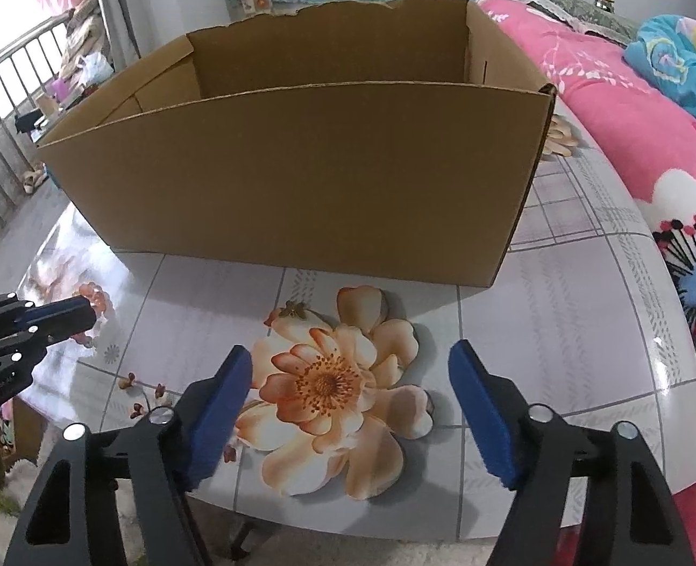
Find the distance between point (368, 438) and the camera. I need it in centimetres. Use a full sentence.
In this image, the depth of point (368, 438) is roughly 13.6 cm.

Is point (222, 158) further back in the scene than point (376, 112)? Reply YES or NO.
YES.

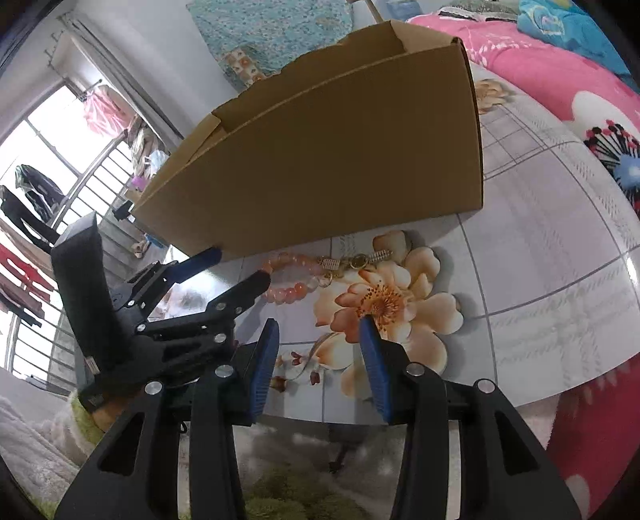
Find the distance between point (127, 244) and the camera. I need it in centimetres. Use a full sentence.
In this image, the depth of point (127, 244) is roughly 197.0 cm.

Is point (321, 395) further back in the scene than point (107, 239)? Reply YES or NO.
NO.

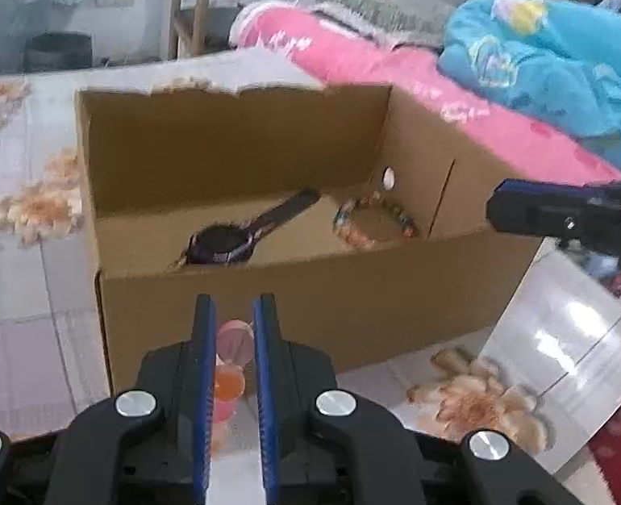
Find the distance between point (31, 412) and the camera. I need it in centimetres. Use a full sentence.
In this image, the depth of point (31, 412) is roughly 24.3 cm.

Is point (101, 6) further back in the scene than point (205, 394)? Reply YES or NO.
YES.

